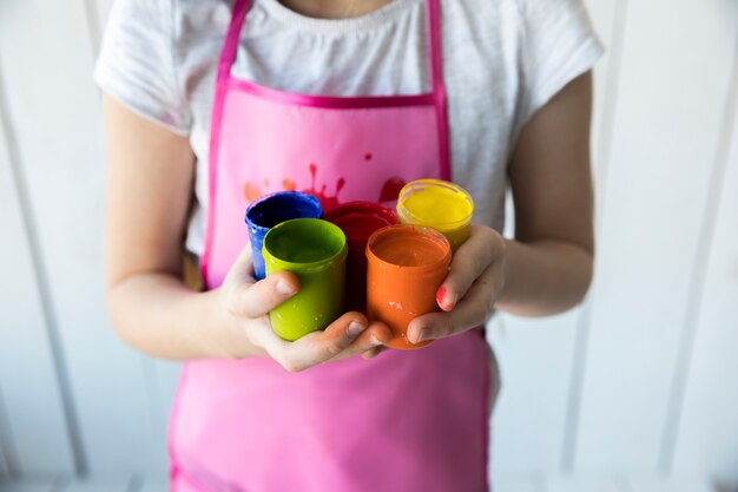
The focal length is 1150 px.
### Length of the green paint jar seen at (313, 274)? A rough figure will do. Write numbers in words.
Two inches.

### Depth to the paint jar seen at (404, 277), please. A rough figure will do. Write numbers in words.
Twenty-two inches.

### Can the hand, opened 2 inches, get around the green paint jar seen at (313, 274)? Write 1 for yes and 0 for no.
1

